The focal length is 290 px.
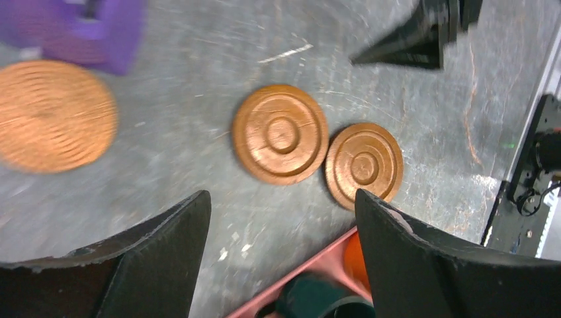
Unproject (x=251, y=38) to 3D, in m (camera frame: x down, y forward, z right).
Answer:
(-0.132, 0.311, -0.037)

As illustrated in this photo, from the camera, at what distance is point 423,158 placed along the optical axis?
39.1 centimetres

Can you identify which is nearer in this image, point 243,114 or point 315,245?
point 243,114

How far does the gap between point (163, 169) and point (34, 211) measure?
0.357 feet

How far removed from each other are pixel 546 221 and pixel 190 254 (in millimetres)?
601

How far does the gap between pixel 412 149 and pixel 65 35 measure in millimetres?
384

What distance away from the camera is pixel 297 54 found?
330 millimetres

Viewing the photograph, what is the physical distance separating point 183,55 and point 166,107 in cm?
5.6

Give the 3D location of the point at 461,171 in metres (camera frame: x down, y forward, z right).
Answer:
(0.018, 0.416, 0.258)

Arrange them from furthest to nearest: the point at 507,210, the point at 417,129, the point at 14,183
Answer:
the point at 507,210
the point at 417,129
the point at 14,183

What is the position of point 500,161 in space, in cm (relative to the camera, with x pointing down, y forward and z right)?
(0.3, 44.5, 33.8)

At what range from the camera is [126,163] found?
0.884ft

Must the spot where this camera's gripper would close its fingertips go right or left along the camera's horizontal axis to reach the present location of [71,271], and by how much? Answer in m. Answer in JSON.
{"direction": "left", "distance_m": 0.036}

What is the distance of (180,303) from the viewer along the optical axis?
0.343 ft

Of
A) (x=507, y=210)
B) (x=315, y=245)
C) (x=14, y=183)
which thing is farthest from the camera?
(x=507, y=210)

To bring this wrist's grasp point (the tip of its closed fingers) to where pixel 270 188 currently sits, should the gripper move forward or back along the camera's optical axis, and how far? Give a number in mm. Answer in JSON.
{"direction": "forward", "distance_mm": 168}

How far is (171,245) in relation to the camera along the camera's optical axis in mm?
96

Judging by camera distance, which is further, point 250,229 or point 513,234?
point 513,234

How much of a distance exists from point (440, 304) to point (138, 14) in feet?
1.01

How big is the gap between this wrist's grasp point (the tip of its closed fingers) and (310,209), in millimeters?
191

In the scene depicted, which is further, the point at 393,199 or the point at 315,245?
the point at 393,199

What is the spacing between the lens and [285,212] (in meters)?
0.32

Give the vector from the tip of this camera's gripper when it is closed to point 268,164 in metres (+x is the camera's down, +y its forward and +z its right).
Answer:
(-0.014, 0.158, -0.016)

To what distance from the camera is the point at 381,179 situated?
358 millimetres

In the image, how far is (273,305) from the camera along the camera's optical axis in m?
0.31

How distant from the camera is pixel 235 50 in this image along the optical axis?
1.001ft

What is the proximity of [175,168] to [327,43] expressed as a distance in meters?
0.23
